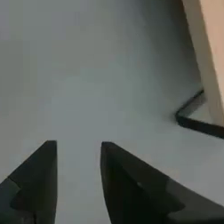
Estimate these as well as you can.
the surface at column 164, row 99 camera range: 21.9 centimetres.
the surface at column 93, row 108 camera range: 17.7 centimetres.
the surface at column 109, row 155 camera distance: 9.4 centimetres.
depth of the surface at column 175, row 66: 21.8 centimetres.
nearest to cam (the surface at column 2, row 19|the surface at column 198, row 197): The surface at column 198, row 197.
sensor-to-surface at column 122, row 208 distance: 8.5 centimetres.
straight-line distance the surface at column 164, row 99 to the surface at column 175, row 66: 2.5 centimetres.
